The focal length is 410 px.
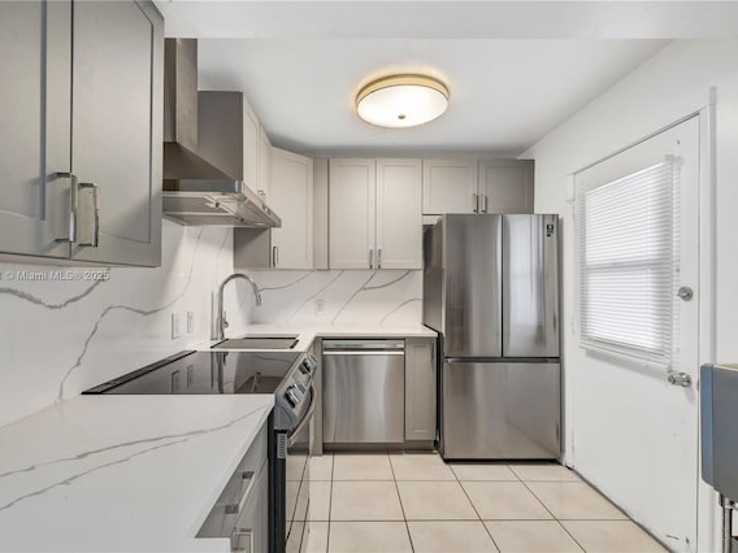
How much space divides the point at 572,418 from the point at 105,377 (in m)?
2.78

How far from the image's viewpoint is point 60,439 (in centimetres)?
92

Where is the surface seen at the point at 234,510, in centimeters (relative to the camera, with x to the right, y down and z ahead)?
(-29, 50, 85)

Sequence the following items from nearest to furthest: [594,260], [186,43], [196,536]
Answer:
[196,536] < [186,43] < [594,260]

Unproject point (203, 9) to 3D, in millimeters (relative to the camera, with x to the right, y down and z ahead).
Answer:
(-503, -809, 1217)

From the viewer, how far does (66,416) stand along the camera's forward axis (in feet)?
3.53

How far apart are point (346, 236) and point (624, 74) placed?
6.93 ft

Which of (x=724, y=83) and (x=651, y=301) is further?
(x=651, y=301)

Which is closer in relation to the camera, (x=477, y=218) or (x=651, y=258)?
(x=651, y=258)

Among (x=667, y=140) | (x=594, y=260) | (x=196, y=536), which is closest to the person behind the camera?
(x=196, y=536)

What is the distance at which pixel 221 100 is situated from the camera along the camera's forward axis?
7.79 feet

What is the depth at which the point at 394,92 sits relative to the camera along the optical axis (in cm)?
223

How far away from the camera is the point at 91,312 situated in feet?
4.36

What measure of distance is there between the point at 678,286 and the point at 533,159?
1850 mm

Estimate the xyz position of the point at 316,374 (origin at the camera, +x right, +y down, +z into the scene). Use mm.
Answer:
(-390, 723, 2983)

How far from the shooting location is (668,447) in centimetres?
196

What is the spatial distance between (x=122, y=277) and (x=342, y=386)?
186 centimetres

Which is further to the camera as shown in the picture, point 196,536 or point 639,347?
point 639,347

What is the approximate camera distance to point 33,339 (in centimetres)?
107

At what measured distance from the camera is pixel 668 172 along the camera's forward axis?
1.92 meters

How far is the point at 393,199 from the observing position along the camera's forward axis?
3.43 m

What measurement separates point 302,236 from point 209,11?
2156 mm

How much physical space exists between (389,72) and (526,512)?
8.32ft
